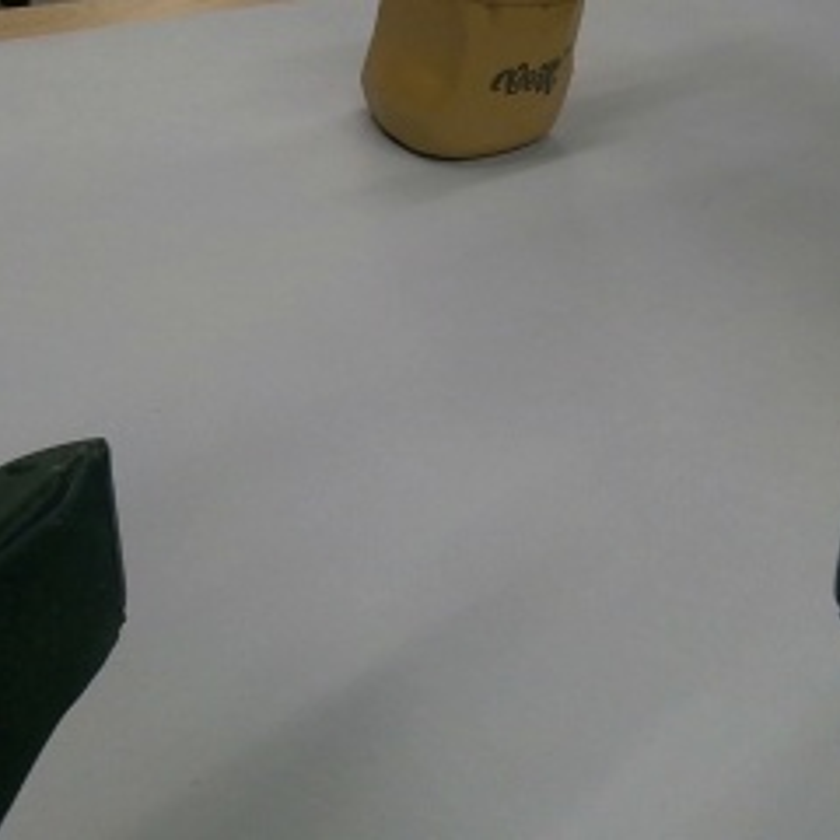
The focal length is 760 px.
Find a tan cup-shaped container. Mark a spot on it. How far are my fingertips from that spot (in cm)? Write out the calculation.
Where the fingertips would meet: pixel (464, 470), depth ≈ 11.4 cm
Tan cup-shaped container: pixel (467, 68), depth ≈ 27.5 cm
Ahead = object depth - fingertip depth = 27.5 - 11.4 = 16.1 cm
Right of the fingertips ≈ 1.5 cm
Down from the fingertips ≈ -13.5 cm
Straight-line distance = √(ahead² + right² + down²) = √(16.1² + 1.5² + (-13.5)²) = 21.1 cm
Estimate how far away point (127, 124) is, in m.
0.299
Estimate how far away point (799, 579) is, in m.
0.181
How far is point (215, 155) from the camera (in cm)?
28.9
